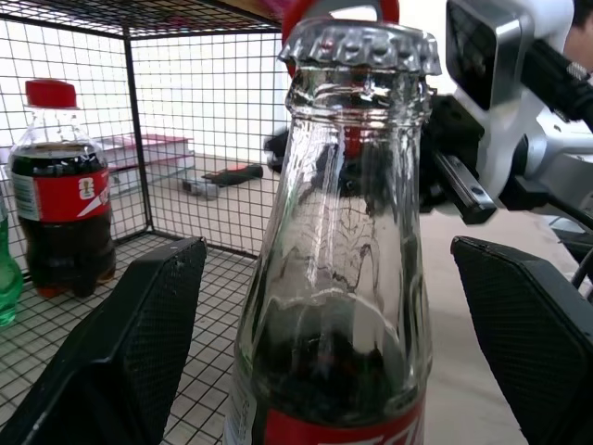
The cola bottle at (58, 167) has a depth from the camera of 26 centimetres.
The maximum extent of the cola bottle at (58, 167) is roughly 16 centimetres.
